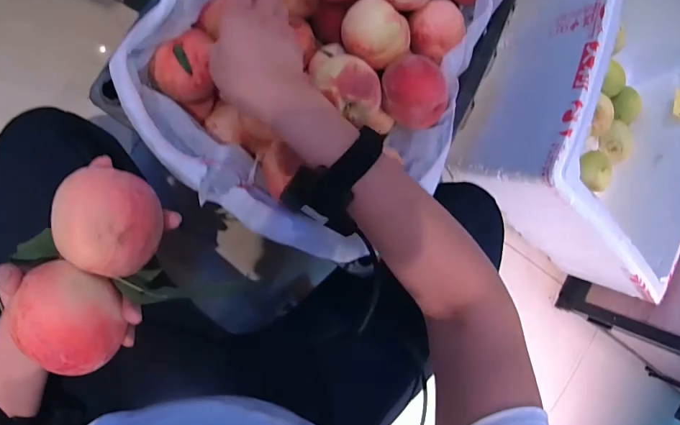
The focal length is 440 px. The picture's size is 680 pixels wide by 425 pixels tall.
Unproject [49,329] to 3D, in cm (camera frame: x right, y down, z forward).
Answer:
(-16.3, 7.5, 21.2)

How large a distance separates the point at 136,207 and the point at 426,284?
8.43 inches

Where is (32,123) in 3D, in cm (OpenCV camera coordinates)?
(-33.5, -9.2, 39.5)

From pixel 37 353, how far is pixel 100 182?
0.117m

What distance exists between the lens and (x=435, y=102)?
17.88 inches

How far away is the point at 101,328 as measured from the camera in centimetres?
23.7

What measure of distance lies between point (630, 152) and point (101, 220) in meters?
1.024

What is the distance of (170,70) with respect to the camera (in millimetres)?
391

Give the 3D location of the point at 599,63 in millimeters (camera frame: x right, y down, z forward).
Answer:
(381, -185, 525)

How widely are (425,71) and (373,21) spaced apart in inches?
3.06

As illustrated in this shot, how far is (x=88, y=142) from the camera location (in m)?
0.448

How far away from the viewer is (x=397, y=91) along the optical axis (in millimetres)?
458

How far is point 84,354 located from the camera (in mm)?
228

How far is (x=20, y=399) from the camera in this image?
272 millimetres

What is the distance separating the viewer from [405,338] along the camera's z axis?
488 mm

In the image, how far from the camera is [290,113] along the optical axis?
12.39 inches
